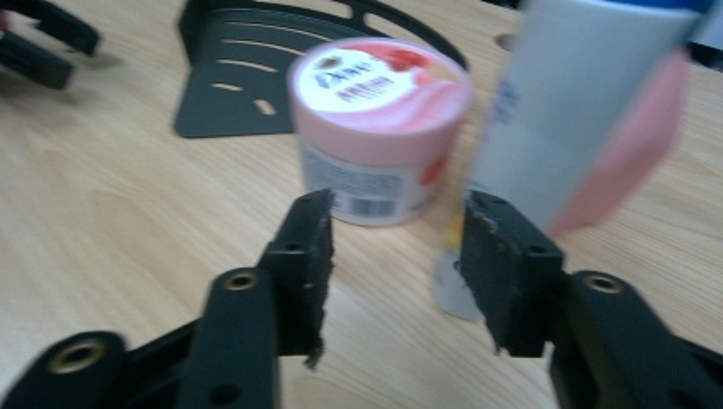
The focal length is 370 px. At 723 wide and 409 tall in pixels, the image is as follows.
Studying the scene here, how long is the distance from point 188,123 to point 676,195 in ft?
1.146

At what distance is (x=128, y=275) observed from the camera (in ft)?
0.630

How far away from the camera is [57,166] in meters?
0.241

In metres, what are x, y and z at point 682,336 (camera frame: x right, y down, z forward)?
(0.162, 0.066, 0.185)

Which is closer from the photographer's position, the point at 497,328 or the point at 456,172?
the point at 497,328

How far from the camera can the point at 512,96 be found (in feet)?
0.355

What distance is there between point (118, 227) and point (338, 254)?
0.128 meters

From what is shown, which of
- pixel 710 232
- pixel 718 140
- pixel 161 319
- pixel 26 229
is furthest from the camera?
pixel 718 140

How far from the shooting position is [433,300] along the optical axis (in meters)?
0.191

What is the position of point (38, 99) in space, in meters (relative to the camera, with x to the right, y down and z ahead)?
(-0.250, -0.082, 0.286)

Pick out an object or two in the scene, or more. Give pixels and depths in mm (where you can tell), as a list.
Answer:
- blue cap (664, 4)
- pink-lidded jar (381, 128): 170 mm

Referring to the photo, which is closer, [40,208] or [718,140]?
[40,208]

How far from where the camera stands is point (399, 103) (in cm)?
18.4

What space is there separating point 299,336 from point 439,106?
14.0 centimetres

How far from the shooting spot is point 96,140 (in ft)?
0.848

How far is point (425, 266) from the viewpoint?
0.205 m

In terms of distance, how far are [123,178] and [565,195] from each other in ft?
0.815

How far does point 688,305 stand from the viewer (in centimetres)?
19.6
